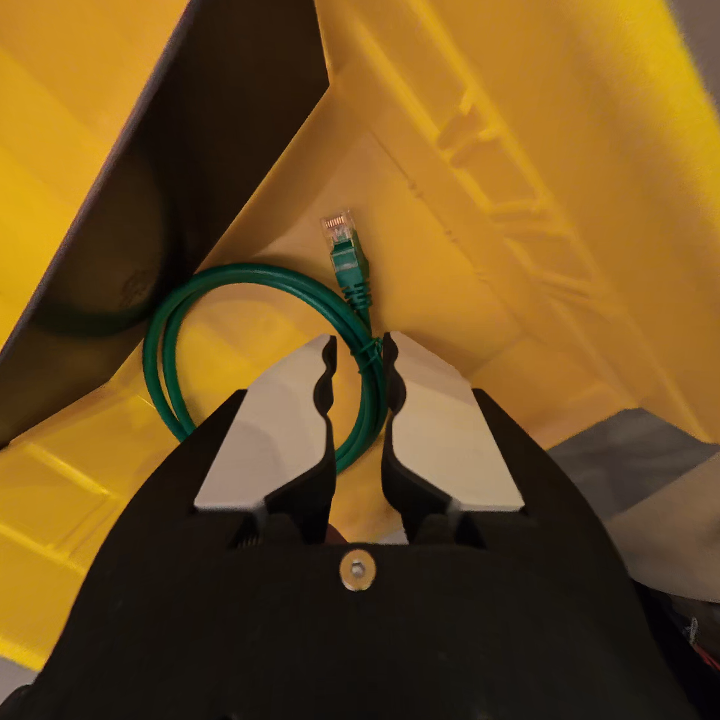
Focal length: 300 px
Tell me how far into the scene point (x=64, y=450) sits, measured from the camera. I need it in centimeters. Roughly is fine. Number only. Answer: 14
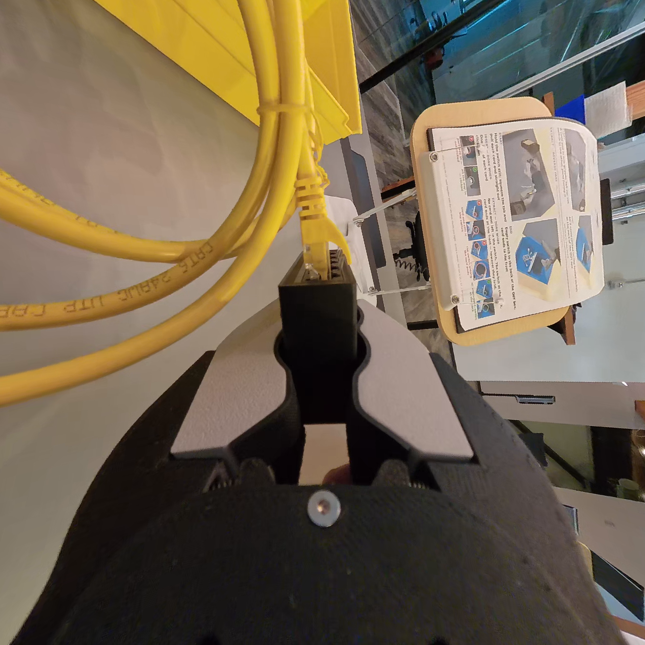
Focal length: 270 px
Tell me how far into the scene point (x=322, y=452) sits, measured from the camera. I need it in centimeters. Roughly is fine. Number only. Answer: 38
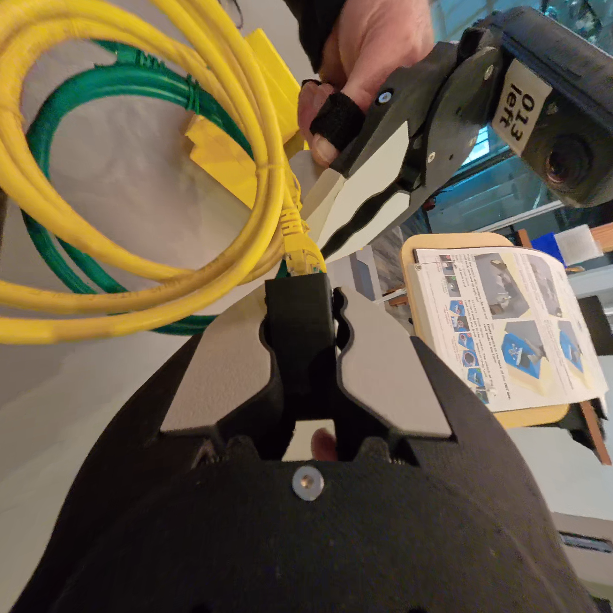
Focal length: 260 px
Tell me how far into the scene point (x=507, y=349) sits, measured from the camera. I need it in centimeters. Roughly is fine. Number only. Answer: 43
